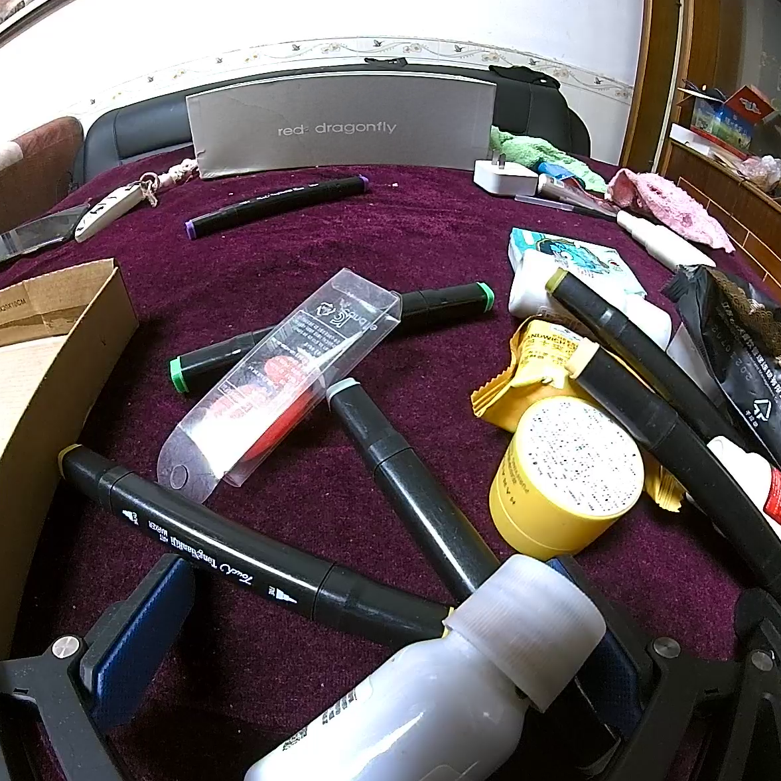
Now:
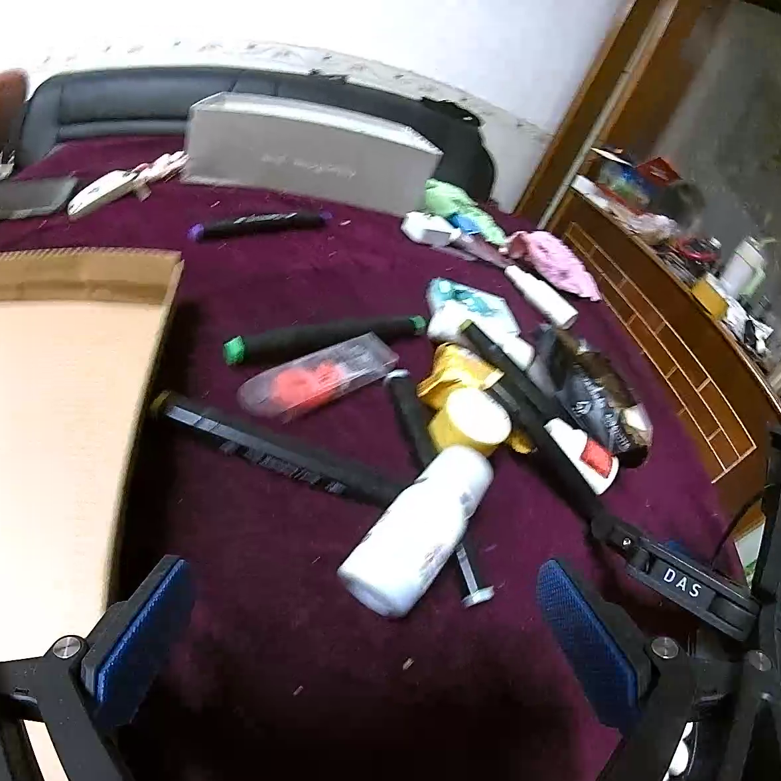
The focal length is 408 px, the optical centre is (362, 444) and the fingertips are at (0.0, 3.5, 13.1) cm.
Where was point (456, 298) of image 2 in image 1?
[546, 250]
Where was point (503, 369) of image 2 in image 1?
[623, 350]
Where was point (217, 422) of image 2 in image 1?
[117, 487]
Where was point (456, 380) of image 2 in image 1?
[541, 382]
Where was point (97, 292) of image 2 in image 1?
[55, 324]
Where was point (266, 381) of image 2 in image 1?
[198, 416]
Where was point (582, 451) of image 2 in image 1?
[767, 495]
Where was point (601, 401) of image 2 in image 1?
out of view
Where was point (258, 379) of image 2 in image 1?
[192, 414]
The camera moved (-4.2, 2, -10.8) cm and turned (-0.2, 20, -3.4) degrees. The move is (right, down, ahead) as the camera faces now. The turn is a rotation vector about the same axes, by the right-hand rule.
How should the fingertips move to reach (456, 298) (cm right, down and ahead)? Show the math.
Same point in image 1: (546, 250)
Lens distortion: too large to triangulate
Depth by eye ≈ 32.3 cm
Right of the camera ≈ 7.9 cm
Down from the camera ≈ -12.3 cm
Offset = (right, down, depth) - fingertips = (7.9, -12.3, 32.3) - (0.0, 3.5, 13.1) = (7.9, -15.8, 19.2) cm
Is that point where the fingertips would close? no
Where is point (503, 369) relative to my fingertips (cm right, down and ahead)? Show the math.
Same point in image 1: (623, 350)
Lens distortion: too large to triangulate
Depth by eye ≈ 26.4 cm
Right of the camera ≈ 9.6 cm
Down from the camera ≈ -5.1 cm
Offset = (right, down, depth) - fingertips = (9.6, -5.1, 26.4) - (0.0, 3.5, 13.1) = (9.6, -8.6, 13.3) cm
Is that point where the fingertips would close? no
